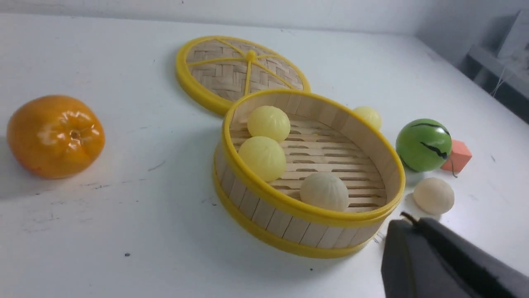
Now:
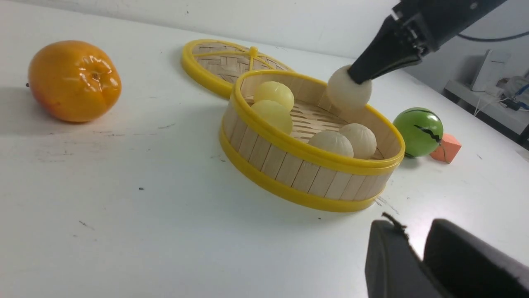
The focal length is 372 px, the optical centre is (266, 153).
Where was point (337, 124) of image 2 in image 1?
[338, 144]
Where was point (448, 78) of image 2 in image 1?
[472, 42]
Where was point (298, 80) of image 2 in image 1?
[296, 97]
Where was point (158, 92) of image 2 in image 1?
[149, 118]
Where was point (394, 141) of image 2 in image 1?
[394, 172]
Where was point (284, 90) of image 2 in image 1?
[279, 116]
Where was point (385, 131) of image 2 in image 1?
[386, 157]
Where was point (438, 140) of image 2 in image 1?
[445, 157]
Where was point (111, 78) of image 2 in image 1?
[93, 130]
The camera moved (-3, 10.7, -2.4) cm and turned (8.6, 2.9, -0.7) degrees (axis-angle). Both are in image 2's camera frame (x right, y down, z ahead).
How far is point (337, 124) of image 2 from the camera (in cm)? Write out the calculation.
Same point in image 1: (338, 144)
Lens distortion: small
With the camera's turn undone = (338, 144) rotated by (-8.6, -2.9, 0.7) degrees = (319, 201)
Disparity in y = 201 - 124 = 77 px
Pixels from centre = 201 - 153 = 48 px
Depth = (focal length * move down - pixels from centre * move ahead) / disparity = (372 * 10.7 - 48 * (-2.4)) / 77 = (3980.4 - (-115.2)) / 77 = 4095.6 / 77 = 53.2 cm
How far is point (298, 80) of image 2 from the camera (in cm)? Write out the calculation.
Same point in image 1: (296, 97)
Lens distortion: small
With the camera's turn undone = (296, 97) rotated by (-8.6, -2.9, 0.7) degrees = (277, 154)
Disparity in y = 154 - 80 = 74 px
Pixels from centre = 154 - 153 = 1 px
Depth = (focal length * move down - pixels from centre * move ahead) / disparity = (372 * 10.7 - 1 * (-2.4)) / 74 = (3980.4 - (-2.4)) / 74 = 3982.8 / 74 = 53.8 cm
